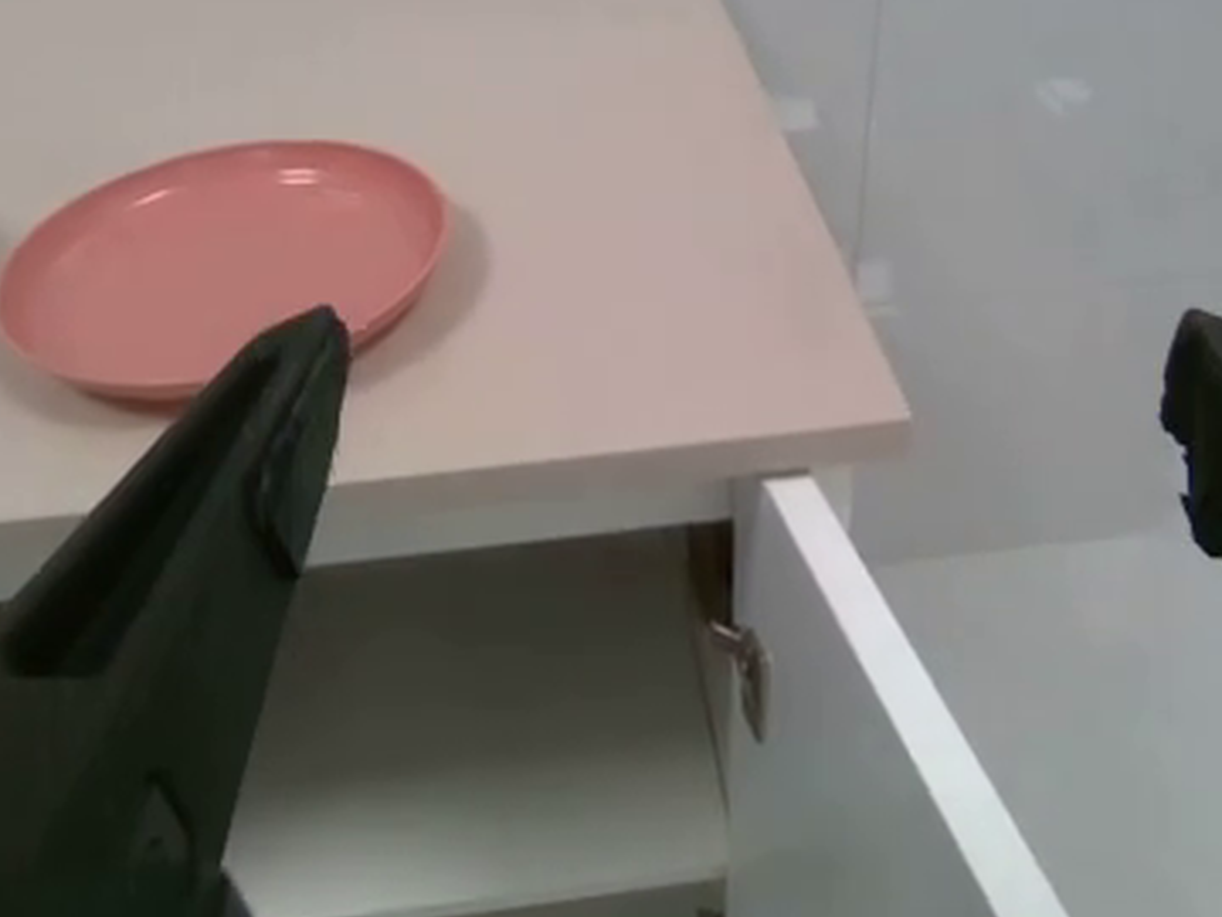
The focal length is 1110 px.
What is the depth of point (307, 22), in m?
0.658
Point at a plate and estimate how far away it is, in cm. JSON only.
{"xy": [235, 236], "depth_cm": 47.3}
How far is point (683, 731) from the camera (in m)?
0.686
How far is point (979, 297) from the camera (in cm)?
113.7
